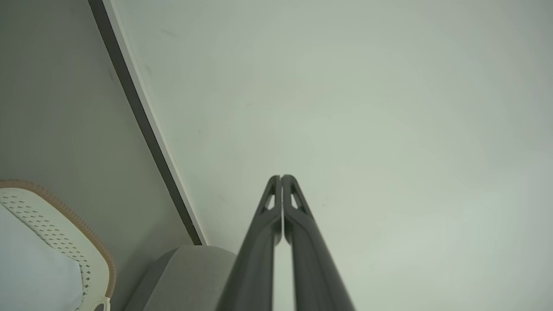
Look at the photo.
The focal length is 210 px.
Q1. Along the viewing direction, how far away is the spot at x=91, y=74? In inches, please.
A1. 20.4

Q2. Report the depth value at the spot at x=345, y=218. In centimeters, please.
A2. 83.6

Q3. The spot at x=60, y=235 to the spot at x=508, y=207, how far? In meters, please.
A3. 1.314

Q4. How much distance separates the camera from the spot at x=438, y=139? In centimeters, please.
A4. 64.1

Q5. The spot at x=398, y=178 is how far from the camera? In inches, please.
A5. 28.6

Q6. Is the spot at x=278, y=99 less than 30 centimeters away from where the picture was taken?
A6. No.

